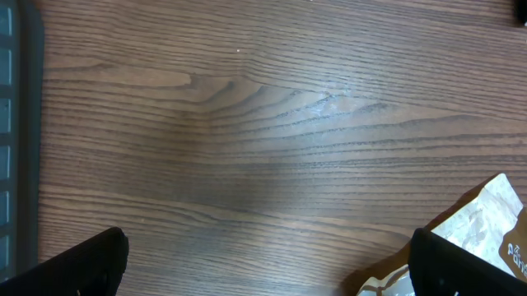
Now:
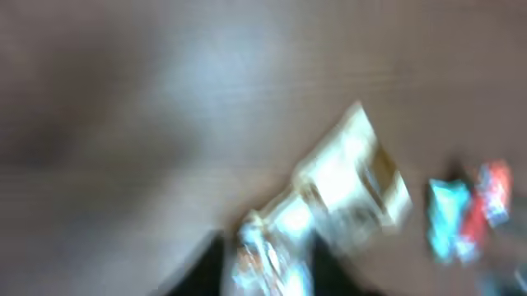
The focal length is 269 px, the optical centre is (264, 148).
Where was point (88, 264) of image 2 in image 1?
[210, 280]
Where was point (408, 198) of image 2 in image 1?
out of view
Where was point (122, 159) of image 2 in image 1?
[249, 192]
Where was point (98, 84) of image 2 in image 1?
[239, 127]
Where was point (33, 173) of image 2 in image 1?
[183, 195]
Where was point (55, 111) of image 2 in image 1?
[206, 147]
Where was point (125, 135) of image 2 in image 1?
[255, 171]
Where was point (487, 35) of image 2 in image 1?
out of view
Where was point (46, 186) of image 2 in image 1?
[191, 207]
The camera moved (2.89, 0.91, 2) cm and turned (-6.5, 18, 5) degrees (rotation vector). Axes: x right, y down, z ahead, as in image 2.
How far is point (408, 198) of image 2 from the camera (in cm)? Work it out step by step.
Match in image 1: out of view, so can't triangulate
Estimated depth: about 35.3 cm
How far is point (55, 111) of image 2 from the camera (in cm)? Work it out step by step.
Match in image 1: (206, 147)
Lens distortion: small
With the camera's turn undone = (206, 147) rotated by (6.5, -18, -5) degrees = (106, 124)
Disparity in x = 106 - 55 = 51 px
Pixels from centre = 106 - 264 = -158 px
Depth = (focal length * move right - pixels from centre * move ahead) / disparity = (269 * 2.89 - (-158) * 2) / 51 = (777.41 - (-316)) / 51 = 1093.41 / 51 = 21.4 cm
